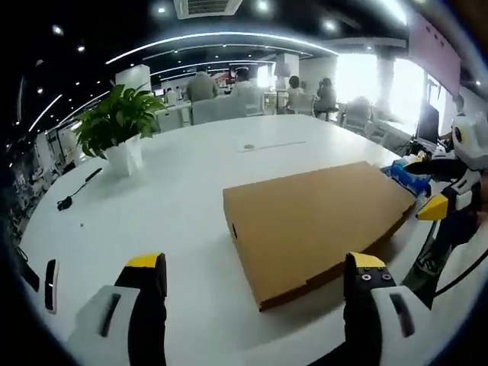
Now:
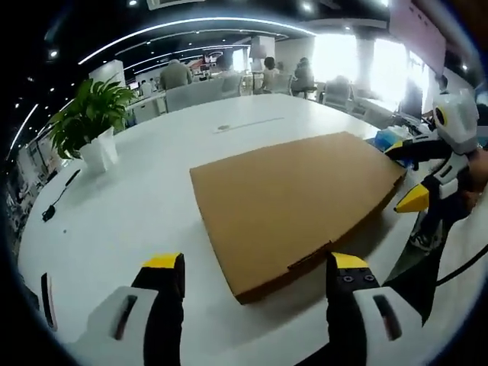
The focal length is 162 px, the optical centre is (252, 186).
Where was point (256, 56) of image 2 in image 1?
[281, 74]
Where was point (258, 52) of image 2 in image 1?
[282, 70]
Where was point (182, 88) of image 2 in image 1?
[208, 102]
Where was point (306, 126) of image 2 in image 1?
[327, 151]
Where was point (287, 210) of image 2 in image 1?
[309, 234]
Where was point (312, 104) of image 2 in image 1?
[333, 129]
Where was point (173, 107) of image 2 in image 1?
[198, 120]
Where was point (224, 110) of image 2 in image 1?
[249, 128]
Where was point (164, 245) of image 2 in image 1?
[188, 254]
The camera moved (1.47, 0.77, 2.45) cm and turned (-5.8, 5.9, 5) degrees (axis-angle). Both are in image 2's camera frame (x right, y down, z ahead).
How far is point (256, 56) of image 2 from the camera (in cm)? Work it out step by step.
Match in image 1: (281, 74)
Lens distortion: too large to triangulate
Depth by eye ≈ 261.5 cm
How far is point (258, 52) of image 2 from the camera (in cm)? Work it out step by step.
Match in image 1: (282, 70)
Lens distortion: too large to triangulate
Depth by eye ≈ 255.6 cm
